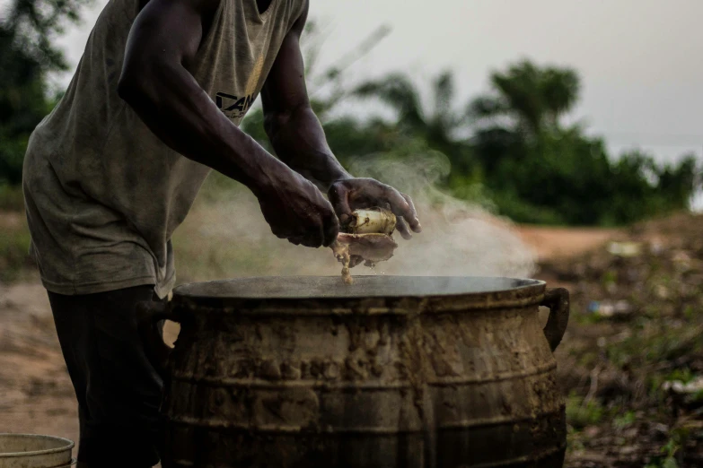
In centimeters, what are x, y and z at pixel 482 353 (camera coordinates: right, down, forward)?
(27, 25, 187)

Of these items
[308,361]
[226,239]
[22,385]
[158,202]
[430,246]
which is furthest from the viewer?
[226,239]

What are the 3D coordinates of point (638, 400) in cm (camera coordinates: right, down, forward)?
(142, 82, 450)

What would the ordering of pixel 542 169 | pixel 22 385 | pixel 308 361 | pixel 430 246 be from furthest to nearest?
pixel 542 169 > pixel 430 246 > pixel 22 385 > pixel 308 361

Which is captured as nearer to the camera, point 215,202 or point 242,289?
point 242,289

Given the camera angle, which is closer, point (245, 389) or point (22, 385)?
point (245, 389)

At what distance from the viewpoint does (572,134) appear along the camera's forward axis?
1161 inches

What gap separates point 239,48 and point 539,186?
2495 cm

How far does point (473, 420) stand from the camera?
71.2 inches

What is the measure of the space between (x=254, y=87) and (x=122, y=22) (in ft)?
1.33

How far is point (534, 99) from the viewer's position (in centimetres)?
2975

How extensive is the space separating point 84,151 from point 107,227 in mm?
208

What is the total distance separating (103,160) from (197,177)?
28 centimetres

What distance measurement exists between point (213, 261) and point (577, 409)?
5168 millimetres

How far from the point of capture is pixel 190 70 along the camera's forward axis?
7.38ft

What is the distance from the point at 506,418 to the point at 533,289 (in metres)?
0.31

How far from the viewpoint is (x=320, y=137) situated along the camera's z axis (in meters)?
2.76

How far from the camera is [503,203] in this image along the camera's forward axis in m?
23.7

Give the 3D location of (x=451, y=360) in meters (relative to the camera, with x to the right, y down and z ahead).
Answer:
(0.20, 0.26, 1.83)

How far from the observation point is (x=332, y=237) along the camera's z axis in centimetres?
206

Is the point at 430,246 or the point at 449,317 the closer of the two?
the point at 449,317

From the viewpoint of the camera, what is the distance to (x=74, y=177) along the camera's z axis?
2.40 m

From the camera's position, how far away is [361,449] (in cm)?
176
